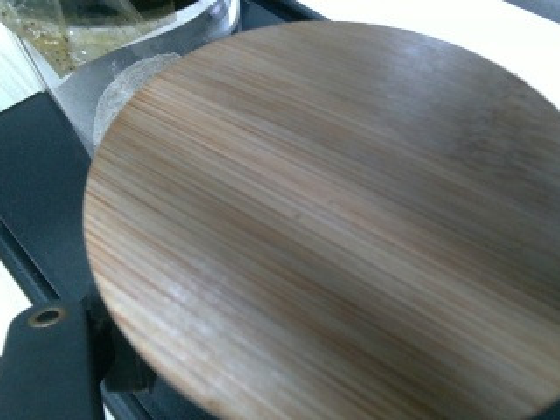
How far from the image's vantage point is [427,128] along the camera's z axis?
2.90 inches

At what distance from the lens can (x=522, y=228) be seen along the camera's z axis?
63 mm

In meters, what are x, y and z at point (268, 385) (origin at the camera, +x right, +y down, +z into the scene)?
(-0.002, 0.025, 0.053)

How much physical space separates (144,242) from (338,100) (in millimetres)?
47

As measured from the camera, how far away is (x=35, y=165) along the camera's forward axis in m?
0.165

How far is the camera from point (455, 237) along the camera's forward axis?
0.206ft

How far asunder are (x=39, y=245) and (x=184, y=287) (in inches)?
4.48

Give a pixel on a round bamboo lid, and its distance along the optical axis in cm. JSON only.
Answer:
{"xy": [356, 221], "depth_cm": 6.5}

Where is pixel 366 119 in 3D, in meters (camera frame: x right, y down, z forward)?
(0.017, -0.018, 0.075)

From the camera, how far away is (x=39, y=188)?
0.521 ft

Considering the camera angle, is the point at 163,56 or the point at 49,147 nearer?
the point at 163,56

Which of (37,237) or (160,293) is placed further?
(37,237)

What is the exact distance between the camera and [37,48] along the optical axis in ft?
0.255

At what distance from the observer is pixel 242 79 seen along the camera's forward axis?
0.269ft

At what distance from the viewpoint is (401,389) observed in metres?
0.052

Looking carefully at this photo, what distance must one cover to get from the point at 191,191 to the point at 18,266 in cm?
10.3

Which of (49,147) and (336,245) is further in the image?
(49,147)
